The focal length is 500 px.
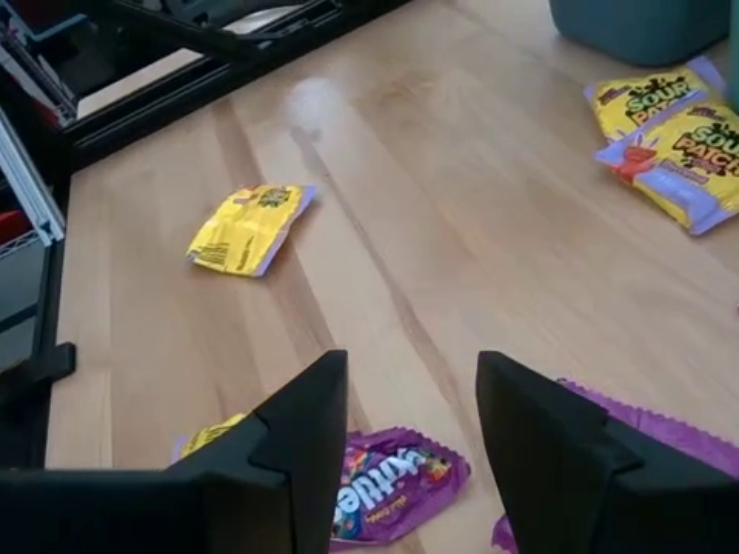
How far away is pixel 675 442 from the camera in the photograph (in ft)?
0.64

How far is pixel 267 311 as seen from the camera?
312 mm

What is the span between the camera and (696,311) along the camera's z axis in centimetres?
22.8

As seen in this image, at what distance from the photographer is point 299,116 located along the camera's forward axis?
451mm

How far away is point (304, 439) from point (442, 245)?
0.805 ft

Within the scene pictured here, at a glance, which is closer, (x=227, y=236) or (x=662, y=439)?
(x=662, y=439)

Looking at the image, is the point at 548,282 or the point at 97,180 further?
the point at 97,180

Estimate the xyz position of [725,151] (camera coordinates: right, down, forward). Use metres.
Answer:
(0.192, -0.068, 0.267)

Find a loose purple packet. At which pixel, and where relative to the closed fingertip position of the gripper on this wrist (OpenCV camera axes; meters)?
(390,480), offset (-0.001, 0.067, 0.100)

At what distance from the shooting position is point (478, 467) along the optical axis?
0.707 ft

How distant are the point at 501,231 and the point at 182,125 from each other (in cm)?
37.1

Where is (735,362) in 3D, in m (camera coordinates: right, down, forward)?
(0.155, 0.036, 0.210)

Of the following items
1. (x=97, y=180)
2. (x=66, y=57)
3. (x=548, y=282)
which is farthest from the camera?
(x=66, y=57)

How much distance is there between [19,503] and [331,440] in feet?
0.17

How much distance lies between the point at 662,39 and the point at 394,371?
275 mm

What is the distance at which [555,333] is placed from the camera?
24.3 centimetres

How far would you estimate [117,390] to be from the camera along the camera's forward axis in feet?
1.01

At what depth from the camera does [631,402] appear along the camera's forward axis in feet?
0.70
